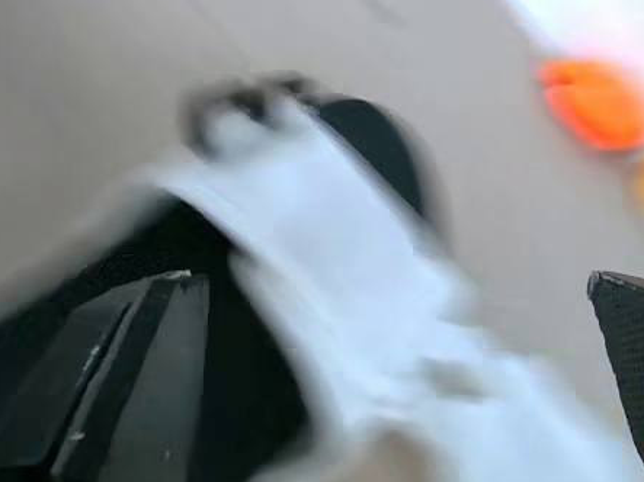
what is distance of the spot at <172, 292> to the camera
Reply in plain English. Roughly 82 millimeters from the viewpoint.
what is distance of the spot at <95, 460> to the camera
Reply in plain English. Roughly 58 millimeters from the viewpoint.
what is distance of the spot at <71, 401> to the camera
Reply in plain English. Roughly 62 millimeters from the viewpoint.
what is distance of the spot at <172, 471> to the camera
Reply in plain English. Roughly 78 millimeters from the viewpoint.
